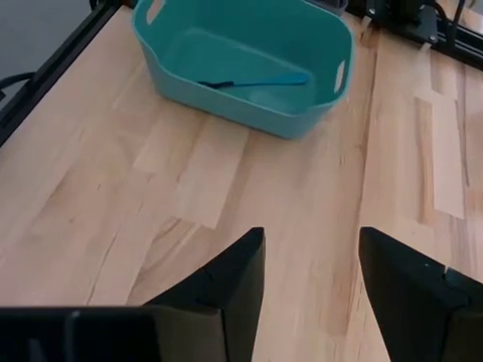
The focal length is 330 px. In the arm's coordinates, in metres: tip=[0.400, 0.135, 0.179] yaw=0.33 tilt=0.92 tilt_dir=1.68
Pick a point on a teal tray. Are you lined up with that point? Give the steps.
Teal tray: at (213, 40)
Going straight down, the gripper lands at: (235, 316)
Gap right in the image ≈ -0.054 m
Gap up in the image ≈ 0.315 m
Image right, in the arm's axes = (cos(yaw), sin(yaw)) = (cos(0.33), sin(0.33)) = (0.946, 0.324)
Image up, in the arm's axes = (-sin(yaw), cos(yaw)) = (-0.324, 0.946)
Move = gap right * image right + gap up * image up = -0.054 * (0.946, 0.324) + 0.315 * (-0.324, 0.946) = (-0.153, 0.280) m
New position = tip + move = (0.400, 0.135) + (-0.153, 0.280) = (0.247, 0.415) m
Distance to move = sqrt((-0.153)^2 + 0.280^2) = 0.319 m
Lined up (within 0.02 m)? 0.319 >= 0.02, so no
